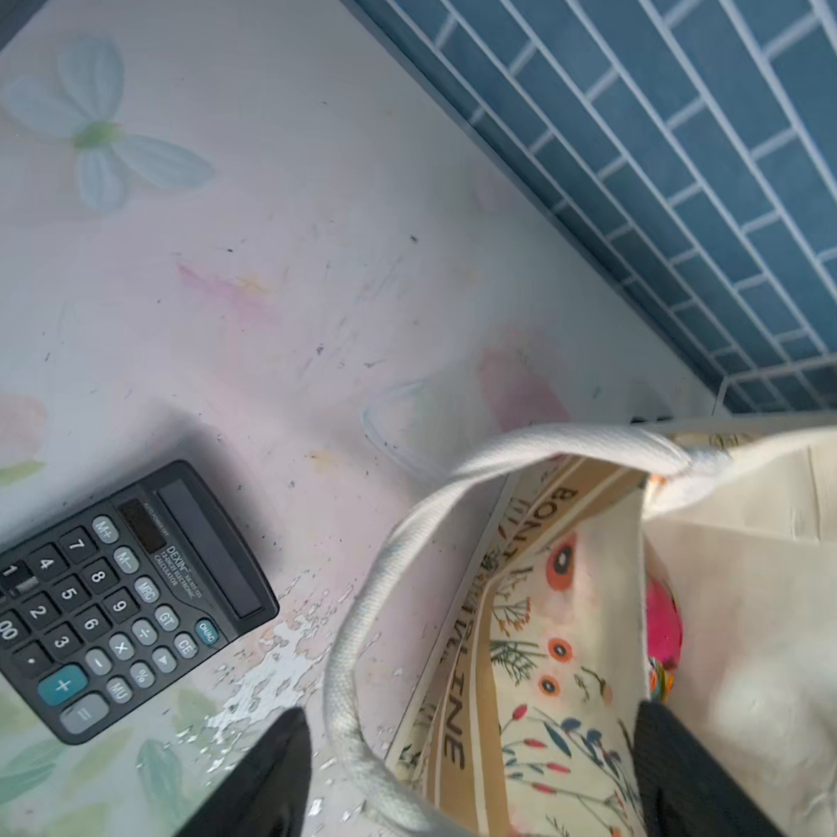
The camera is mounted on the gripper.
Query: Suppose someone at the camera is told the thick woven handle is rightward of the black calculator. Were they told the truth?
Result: Yes.
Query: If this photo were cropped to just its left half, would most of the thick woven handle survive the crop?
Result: No.
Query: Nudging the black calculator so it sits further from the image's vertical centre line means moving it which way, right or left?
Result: Left.
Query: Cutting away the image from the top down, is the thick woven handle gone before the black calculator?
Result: Yes.
